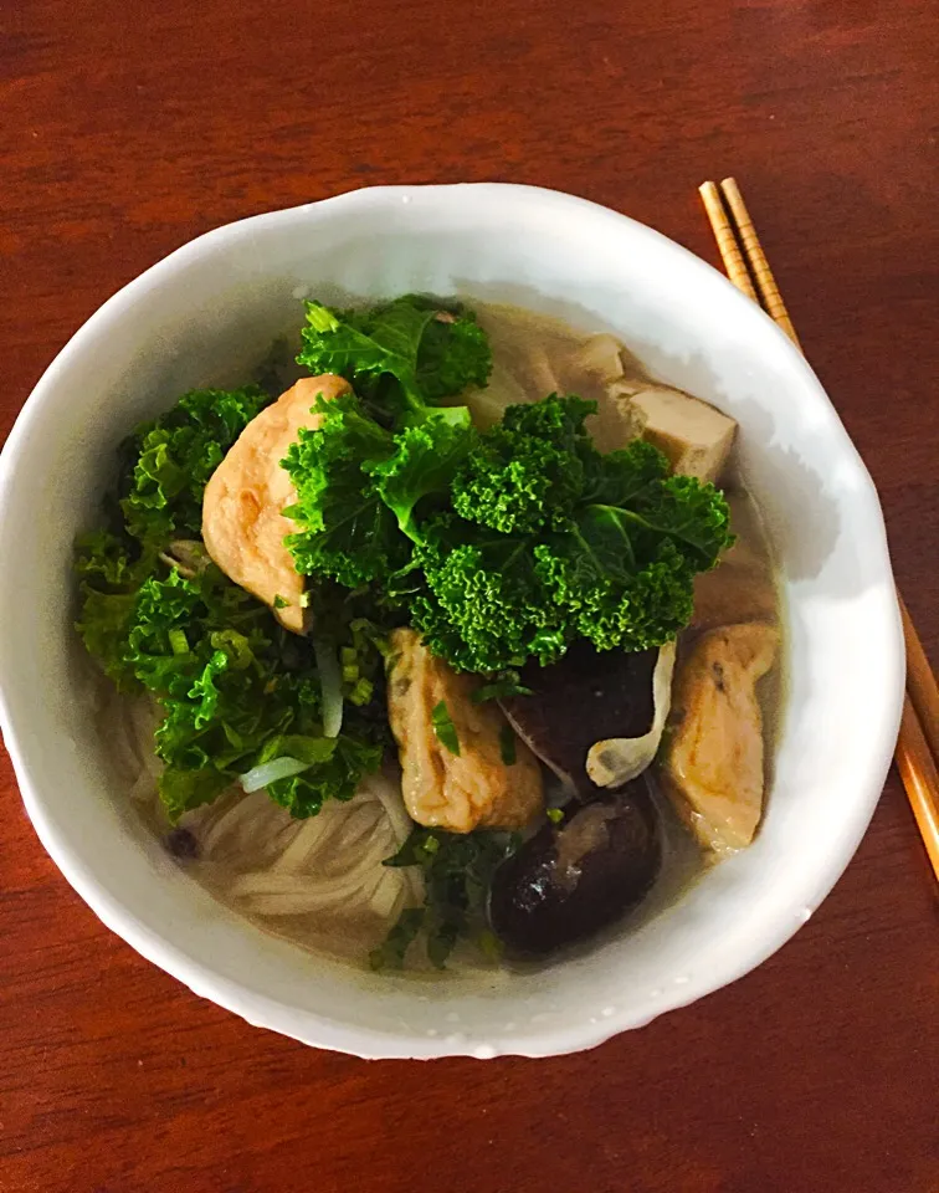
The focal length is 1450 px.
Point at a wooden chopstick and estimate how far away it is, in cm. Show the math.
Location: (758, 260)
Edges: (725, 178), (800, 351)
Span in pixels = √((800 − 725)² + (351 − 178)²) = 189 px
Real span ≈ 4.2 cm
Depth = focal length × real span / span in pixels = 1450 × 4.2 / 189 = 32.2 cm
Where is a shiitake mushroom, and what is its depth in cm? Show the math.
Location: (578, 873)
Edges: (499, 937), (655, 810)
Span in pixels = √((655 − 499)² + (937 − 810)²) = 201 px
Real span ≈ 4.1 cm
Depth = focal length × real span / span in pixels = 1450 × 4.1 / 201 = 29.6 cm
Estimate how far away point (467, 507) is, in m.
0.258
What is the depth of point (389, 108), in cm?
33.2
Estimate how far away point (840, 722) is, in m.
0.290
